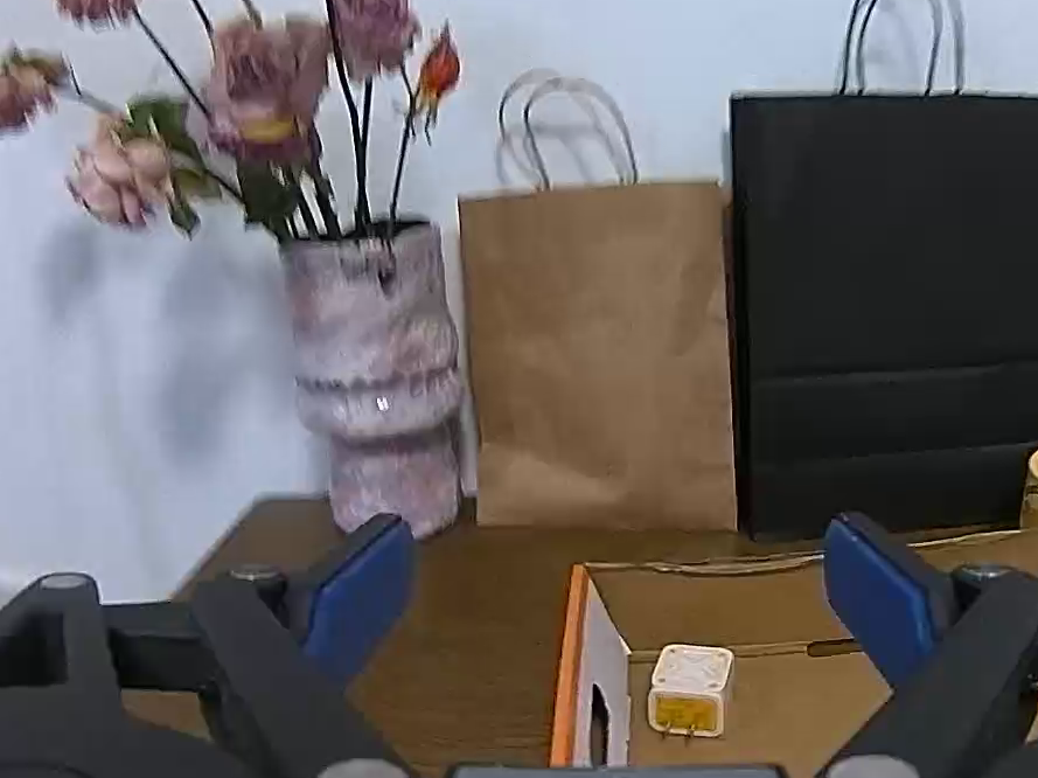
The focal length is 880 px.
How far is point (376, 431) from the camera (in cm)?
62.5
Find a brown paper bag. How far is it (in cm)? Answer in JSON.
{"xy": [597, 300], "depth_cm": 66.3}
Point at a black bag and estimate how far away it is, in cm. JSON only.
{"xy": [901, 317], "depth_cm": 60.7}
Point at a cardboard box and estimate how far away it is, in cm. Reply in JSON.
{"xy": [810, 686], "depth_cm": 45.9}
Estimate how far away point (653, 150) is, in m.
0.694
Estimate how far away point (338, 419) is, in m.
0.623
